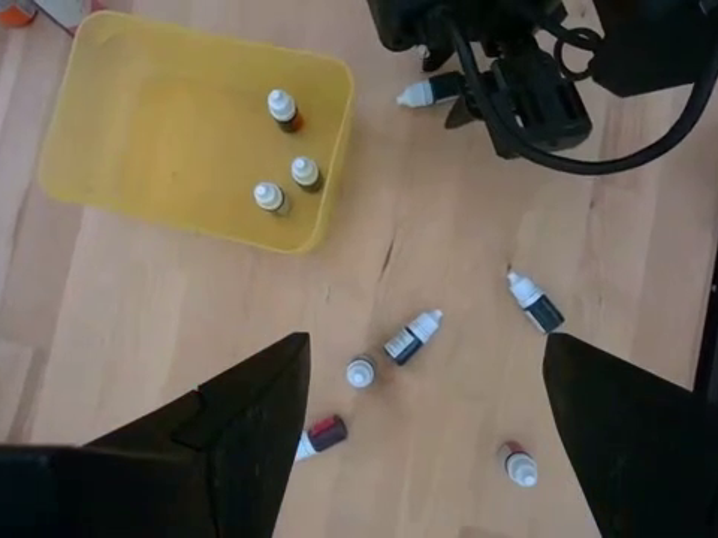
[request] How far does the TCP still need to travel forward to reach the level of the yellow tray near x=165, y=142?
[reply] 29.0 centimeters
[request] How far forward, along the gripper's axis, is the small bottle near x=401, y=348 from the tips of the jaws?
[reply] 20.2 centimeters
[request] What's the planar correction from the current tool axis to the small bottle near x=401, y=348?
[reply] right 0.8 centimeters and down 10.8 centimeters
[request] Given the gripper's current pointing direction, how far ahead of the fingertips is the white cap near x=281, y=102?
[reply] 25.0 centimeters
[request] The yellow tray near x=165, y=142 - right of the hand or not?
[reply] no
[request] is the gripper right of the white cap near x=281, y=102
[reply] yes
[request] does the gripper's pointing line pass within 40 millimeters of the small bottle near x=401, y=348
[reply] no
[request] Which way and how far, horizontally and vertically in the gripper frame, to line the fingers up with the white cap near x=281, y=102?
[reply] left 7.3 centimeters and up 5.3 centimeters
